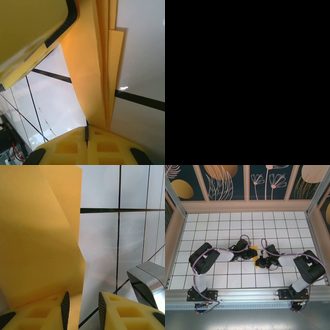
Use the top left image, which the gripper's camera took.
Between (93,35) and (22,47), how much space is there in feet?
0.126

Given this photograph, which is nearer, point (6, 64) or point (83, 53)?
point (6, 64)

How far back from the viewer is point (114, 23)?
0.056m

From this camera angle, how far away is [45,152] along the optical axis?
0.061m

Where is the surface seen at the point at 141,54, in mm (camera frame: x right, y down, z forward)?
(23, -11, 52)

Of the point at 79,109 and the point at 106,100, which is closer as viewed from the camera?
the point at 106,100

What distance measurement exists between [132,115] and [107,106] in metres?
0.014

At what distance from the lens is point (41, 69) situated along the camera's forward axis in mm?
122

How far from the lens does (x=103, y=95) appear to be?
72 mm

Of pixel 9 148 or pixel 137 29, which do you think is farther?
pixel 9 148

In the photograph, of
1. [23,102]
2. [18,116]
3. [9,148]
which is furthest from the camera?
[9,148]

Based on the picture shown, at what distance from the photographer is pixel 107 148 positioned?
0.224 feet

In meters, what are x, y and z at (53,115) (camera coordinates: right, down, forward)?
(-0.029, 0.033, 0.137)

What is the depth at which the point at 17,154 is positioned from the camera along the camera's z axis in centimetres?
39.2

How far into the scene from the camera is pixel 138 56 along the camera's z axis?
0.174 ft

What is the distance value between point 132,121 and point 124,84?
19 millimetres

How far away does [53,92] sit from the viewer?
12.0 cm

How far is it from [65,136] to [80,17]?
0.203 ft

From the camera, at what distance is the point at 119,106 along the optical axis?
0.069 m

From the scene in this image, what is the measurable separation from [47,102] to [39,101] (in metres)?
0.020

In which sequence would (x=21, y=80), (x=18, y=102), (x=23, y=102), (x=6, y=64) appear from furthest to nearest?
(x=18, y=102)
(x=23, y=102)
(x=21, y=80)
(x=6, y=64)

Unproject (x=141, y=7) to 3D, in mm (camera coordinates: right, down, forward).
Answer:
(20, -26, 47)

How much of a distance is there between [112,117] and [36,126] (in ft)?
0.521
